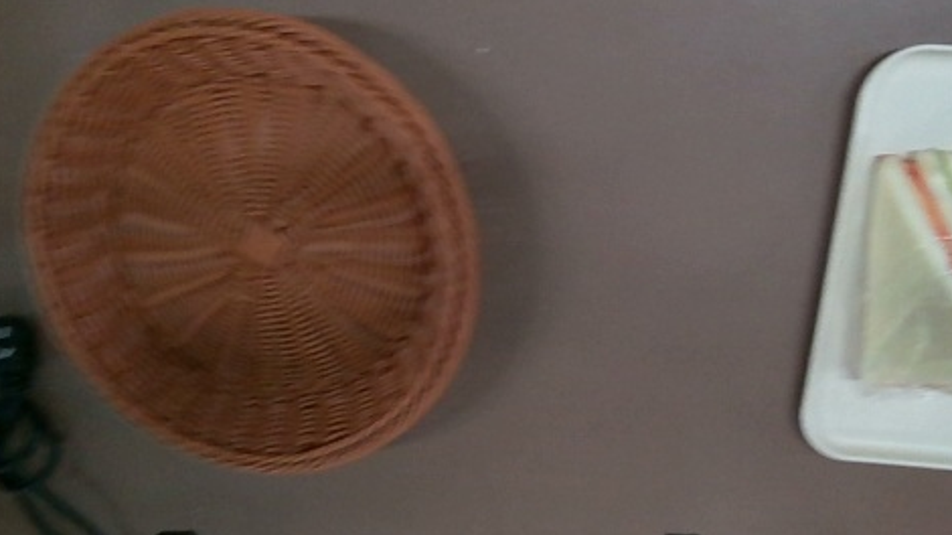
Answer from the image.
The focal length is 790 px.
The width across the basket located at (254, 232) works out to 28.8 centimetres.
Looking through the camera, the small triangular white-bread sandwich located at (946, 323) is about 42.2 centimetres away.
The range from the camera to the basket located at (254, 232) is 51.5 centimetres.
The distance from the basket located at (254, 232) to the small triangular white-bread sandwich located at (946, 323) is 41.7 centimetres.
